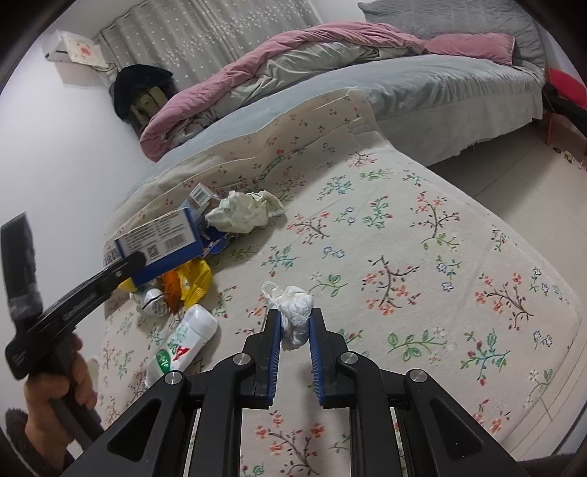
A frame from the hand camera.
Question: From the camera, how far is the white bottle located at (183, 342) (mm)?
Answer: 191

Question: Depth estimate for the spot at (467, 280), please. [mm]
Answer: 146

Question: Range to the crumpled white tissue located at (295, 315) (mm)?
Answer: 118

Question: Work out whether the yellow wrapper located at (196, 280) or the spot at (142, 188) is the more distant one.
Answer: spot at (142, 188)

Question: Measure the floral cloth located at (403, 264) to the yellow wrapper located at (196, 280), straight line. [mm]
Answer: 216

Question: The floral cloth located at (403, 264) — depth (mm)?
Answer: 183

